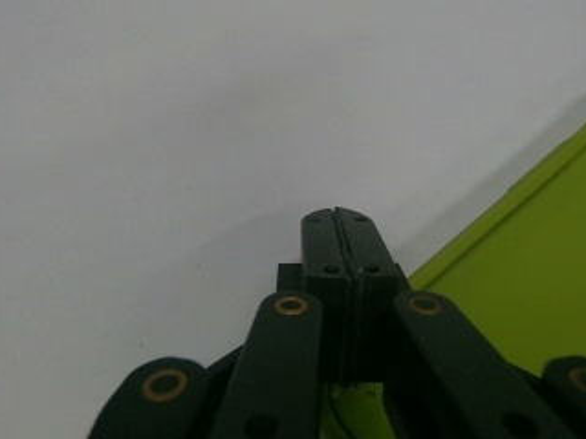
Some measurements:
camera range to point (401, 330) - 0.066 m
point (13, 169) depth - 0.130 m
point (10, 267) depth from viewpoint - 0.116 m
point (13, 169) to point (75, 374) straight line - 0.072 m
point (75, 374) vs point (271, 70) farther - point (271, 70)
